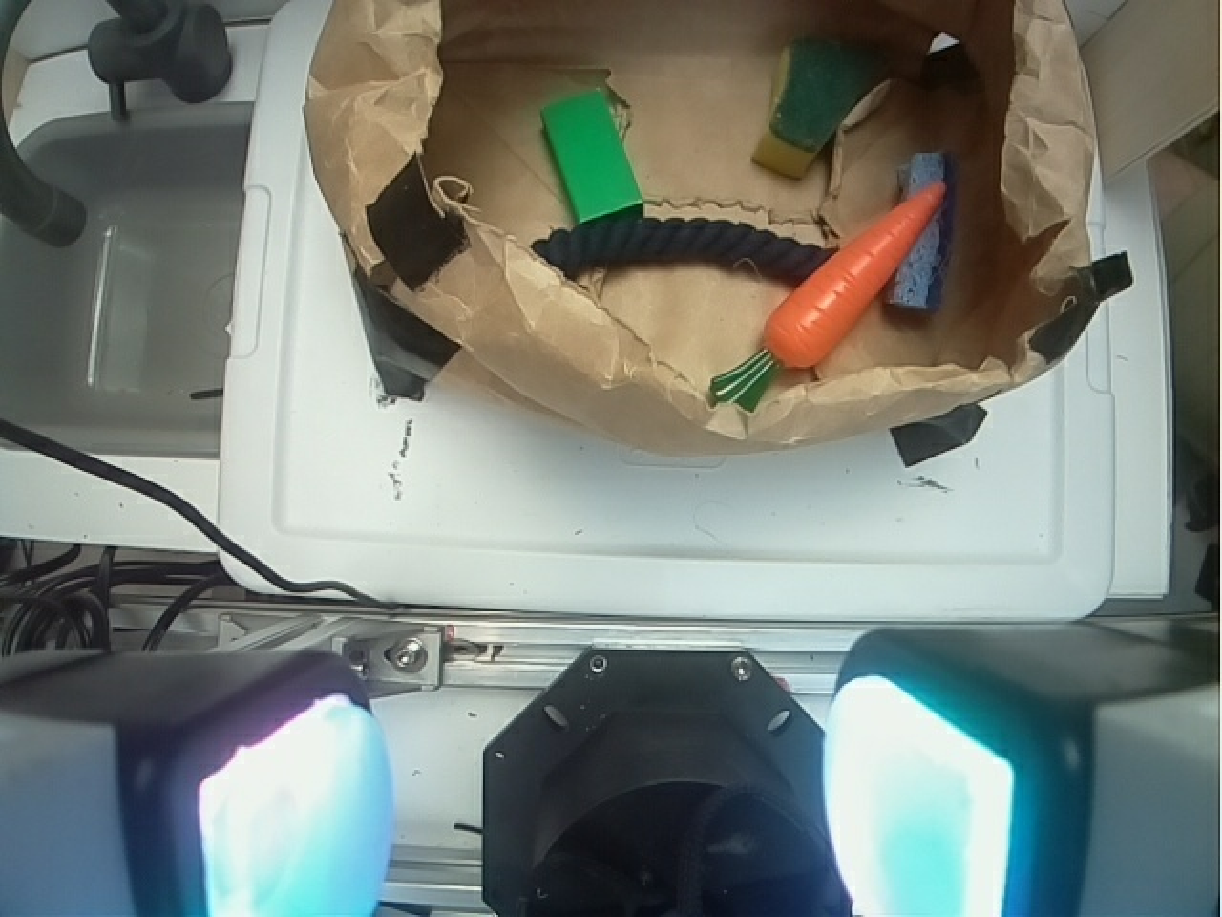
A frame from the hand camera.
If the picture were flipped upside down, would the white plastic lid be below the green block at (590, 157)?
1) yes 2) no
2

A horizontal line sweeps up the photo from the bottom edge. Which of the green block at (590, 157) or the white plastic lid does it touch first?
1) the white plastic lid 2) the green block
1

